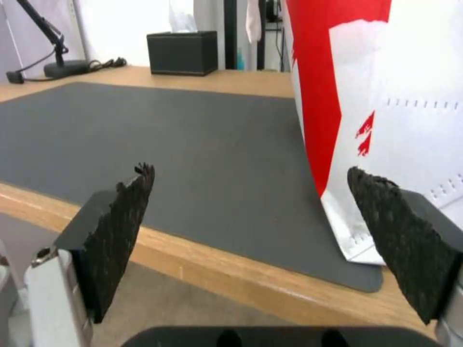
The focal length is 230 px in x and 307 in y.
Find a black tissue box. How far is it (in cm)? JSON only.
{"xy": [177, 53], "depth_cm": 74.6}
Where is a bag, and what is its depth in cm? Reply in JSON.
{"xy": [376, 71], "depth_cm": 15.3}
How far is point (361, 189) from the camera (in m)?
0.114
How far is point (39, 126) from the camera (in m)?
0.450
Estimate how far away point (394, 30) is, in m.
0.144
